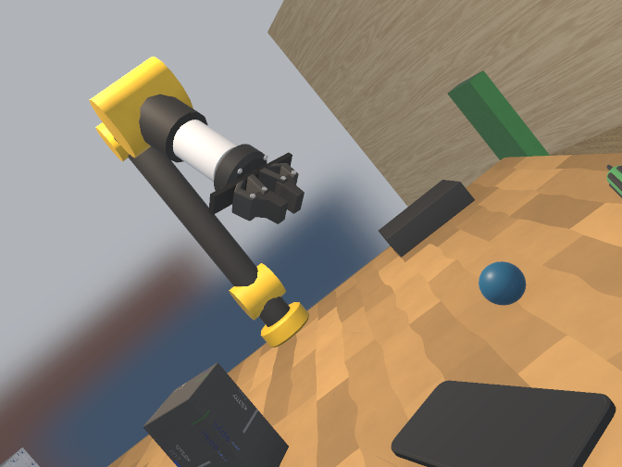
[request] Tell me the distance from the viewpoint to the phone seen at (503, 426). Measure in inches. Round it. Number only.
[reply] 14
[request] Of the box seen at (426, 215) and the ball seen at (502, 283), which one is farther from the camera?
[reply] box
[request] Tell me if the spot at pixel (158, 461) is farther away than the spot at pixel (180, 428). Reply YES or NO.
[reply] YES
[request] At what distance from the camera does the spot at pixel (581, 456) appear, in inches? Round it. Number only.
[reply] 11
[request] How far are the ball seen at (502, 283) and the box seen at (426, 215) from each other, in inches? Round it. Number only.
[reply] 16
